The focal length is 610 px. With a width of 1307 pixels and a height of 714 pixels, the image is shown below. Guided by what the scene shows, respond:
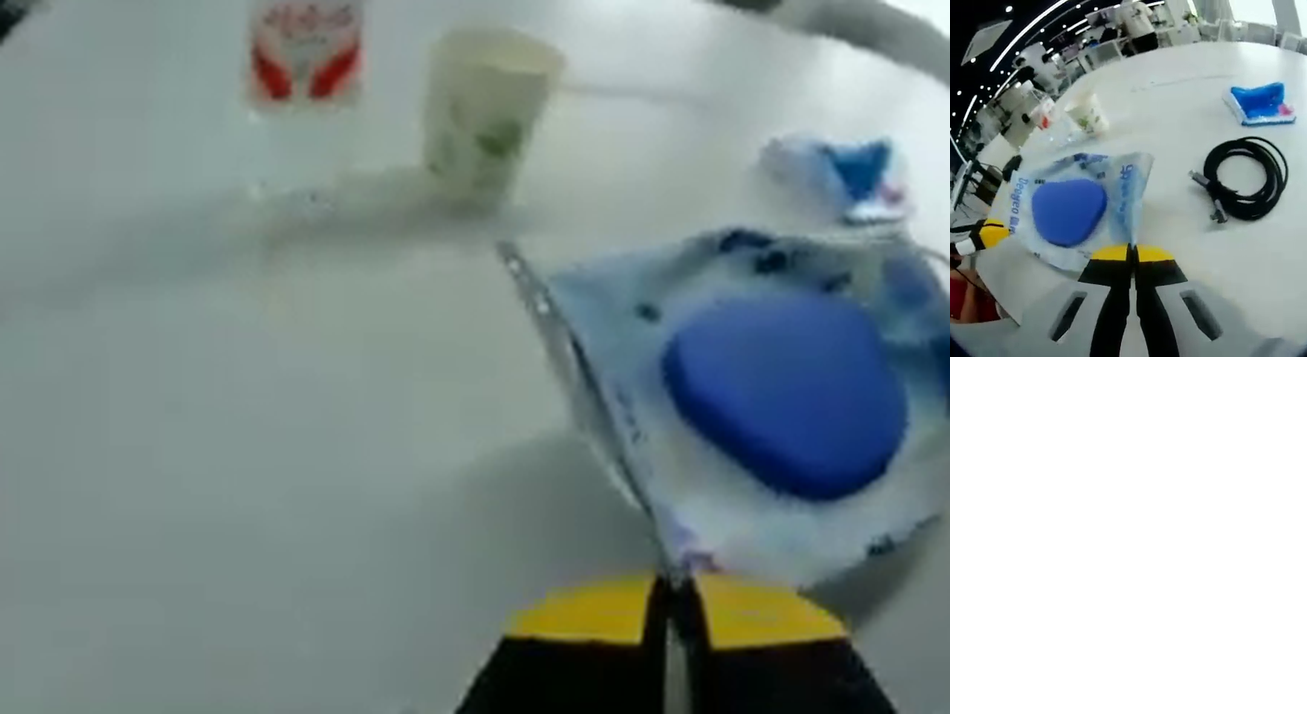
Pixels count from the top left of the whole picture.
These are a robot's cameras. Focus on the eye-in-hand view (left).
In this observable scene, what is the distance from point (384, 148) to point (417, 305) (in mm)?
137

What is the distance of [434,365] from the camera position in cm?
22.8

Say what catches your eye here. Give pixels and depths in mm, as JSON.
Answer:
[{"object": "pouch", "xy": [778, 396], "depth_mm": 149}]

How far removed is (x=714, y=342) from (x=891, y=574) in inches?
4.82

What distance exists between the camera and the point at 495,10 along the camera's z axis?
2.068 ft

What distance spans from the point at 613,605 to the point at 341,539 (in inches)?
3.87

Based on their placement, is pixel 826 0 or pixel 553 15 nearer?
pixel 553 15

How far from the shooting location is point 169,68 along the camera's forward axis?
38.9 centimetres

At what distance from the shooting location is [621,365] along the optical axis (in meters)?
0.151

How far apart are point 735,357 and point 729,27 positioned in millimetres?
1014

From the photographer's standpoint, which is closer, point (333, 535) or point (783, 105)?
point (333, 535)

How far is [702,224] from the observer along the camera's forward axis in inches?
13.43

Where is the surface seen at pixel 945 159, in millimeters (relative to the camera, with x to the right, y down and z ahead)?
(639, -278, 636)

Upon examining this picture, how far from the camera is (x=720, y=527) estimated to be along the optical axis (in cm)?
12.8

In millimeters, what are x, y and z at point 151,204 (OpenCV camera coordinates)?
(-168, -69, 271)

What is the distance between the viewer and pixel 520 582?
17.1cm

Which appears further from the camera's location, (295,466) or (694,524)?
(295,466)

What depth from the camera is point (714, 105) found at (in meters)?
0.521
